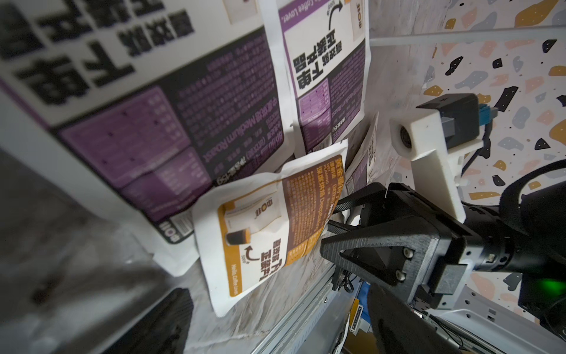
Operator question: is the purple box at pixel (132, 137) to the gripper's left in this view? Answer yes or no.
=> Yes
